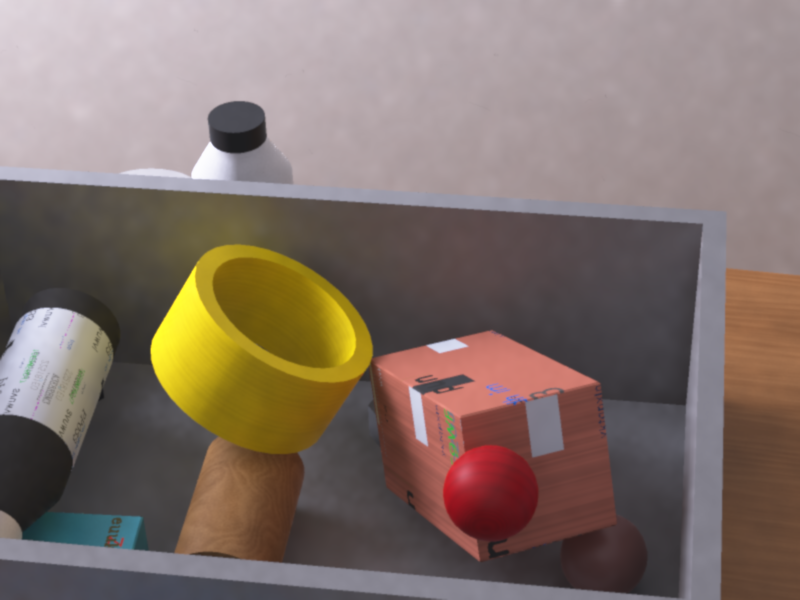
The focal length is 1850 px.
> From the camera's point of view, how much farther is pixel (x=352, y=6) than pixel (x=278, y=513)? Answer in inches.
roughly 18.2 inches
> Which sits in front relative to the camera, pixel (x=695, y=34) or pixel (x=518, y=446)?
pixel (x=518, y=446)
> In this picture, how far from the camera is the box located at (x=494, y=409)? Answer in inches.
roughly 31.0 inches
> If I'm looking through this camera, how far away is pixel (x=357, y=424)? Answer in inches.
roughly 37.4 inches
